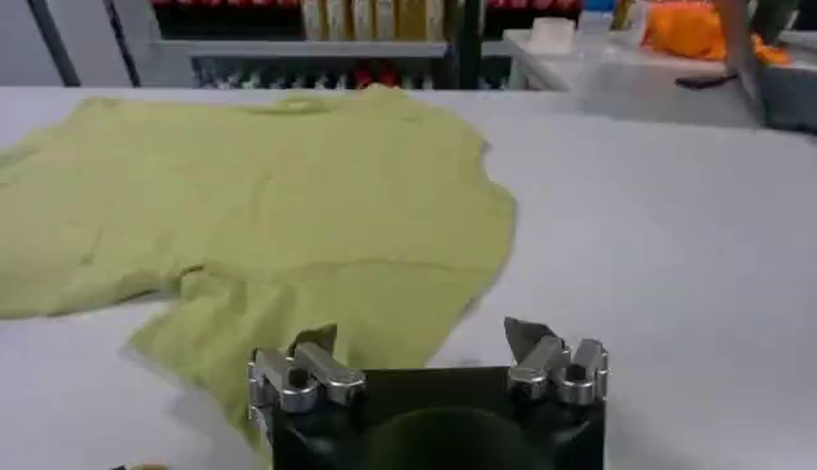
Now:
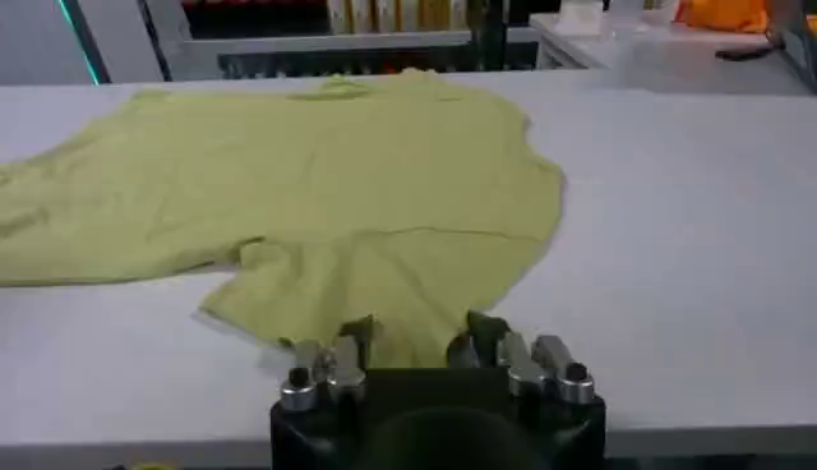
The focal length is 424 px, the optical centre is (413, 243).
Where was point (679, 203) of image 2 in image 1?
[629, 243]
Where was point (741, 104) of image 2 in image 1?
[696, 134]
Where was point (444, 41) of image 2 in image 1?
[420, 52]
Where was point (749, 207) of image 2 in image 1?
[696, 247]
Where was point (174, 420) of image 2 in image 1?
out of view
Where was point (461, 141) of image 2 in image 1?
[420, 173]
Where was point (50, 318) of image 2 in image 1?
out of view
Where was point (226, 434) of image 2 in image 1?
out of view
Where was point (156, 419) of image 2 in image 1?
out of view
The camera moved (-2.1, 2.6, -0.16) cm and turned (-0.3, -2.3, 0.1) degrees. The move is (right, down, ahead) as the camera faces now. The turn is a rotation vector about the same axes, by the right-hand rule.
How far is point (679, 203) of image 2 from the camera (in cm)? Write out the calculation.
In image 1: (629, 243)
Lens distortion: small
Without the rotation = (629, 243) rotated by (0.3, 2.3, -0.1) degrees = (651, 240)
Disparity in y = 240 − 203 = 37 px
Pixels from centre = 240 − 243 = -3 px
Depth = (focal length × move down − pixels from centre × move ahead) ÷ disparity = (424 × 2.6 − (-3) × (-0.16)) ÷ 37 = (1102.4 − 0.48) ÷ 37 = 1101.92 ÷ 37 = 29.8 cm
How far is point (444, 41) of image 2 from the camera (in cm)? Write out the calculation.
In image 1: (420, 52)
Lens distortion: small
Without the rotation = (420, 52) rotated by (0.3, 2.3, -0.1) degrees = (437, 49)
Disparity in y = 49 − 41 = 8 px, too small to triangulate
Depth by eye ≈ 129.4 cm
